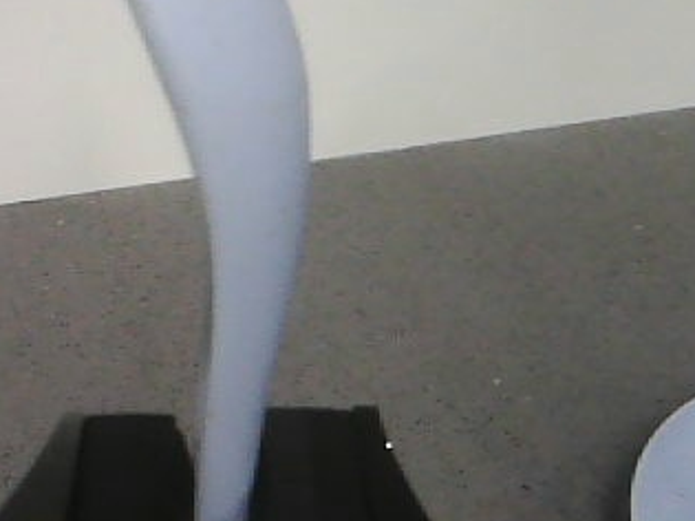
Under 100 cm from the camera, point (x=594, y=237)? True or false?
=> True.
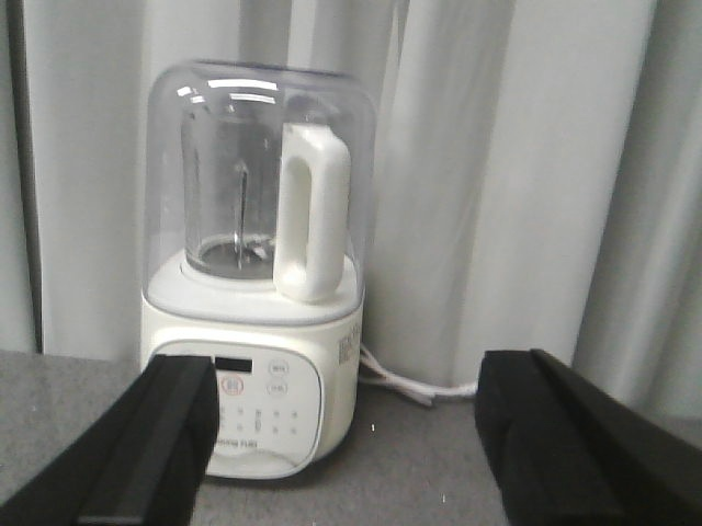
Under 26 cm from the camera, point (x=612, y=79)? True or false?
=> False.
